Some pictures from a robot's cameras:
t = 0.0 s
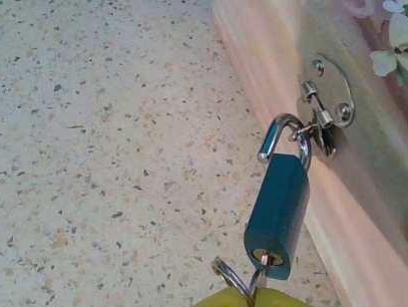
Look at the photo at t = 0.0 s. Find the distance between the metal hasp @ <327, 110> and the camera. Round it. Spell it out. Four inches.
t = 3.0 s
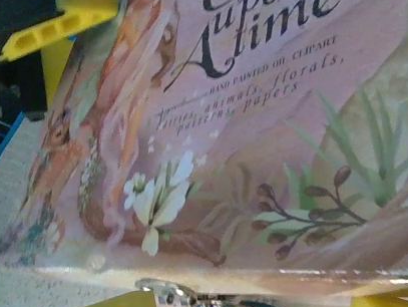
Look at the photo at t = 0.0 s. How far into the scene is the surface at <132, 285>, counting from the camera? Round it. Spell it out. Six inches.
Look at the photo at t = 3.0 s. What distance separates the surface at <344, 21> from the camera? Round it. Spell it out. Three inches.
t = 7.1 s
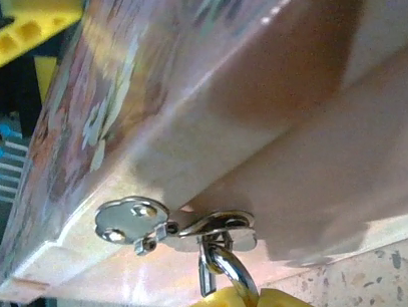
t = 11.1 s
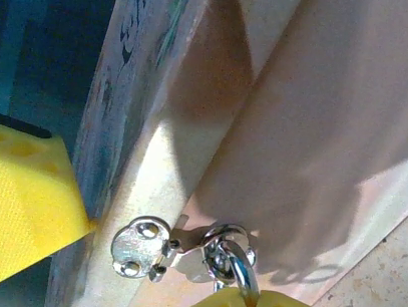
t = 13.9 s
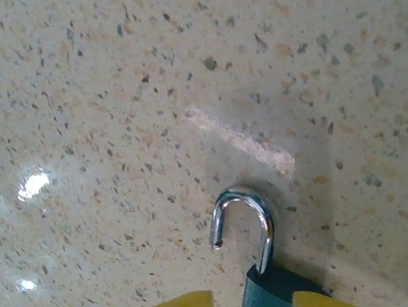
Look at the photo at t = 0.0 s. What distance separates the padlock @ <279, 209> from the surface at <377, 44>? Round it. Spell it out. Two inches.
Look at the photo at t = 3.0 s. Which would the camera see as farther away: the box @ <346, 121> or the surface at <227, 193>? The surface at <227, 193>.
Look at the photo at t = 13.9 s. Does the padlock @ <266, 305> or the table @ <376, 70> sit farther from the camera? The padlock.
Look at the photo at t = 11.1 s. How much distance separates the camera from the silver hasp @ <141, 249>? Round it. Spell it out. Four inches.
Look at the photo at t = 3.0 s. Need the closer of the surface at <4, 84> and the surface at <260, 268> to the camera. The surface at <260, 268>.
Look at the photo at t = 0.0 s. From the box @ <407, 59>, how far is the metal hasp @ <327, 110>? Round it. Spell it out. One inch.
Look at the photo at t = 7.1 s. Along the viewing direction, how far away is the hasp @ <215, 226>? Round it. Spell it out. Four inches.
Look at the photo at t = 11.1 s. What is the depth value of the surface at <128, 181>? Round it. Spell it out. Three inches.
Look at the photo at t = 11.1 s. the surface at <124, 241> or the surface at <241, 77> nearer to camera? The surface at <241, 77>.
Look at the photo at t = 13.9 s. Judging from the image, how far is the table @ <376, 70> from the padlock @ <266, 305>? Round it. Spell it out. Three inches.
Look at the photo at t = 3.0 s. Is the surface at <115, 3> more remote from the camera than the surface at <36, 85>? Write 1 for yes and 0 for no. 0
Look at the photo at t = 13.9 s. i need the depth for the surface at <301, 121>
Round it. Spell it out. Four inches.
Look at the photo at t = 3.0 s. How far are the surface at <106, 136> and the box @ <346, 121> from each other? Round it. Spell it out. Four inches.
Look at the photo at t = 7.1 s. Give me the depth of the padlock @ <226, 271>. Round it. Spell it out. Four inches.
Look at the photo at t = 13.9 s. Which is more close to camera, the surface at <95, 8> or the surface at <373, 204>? The surface at <373, 204>.
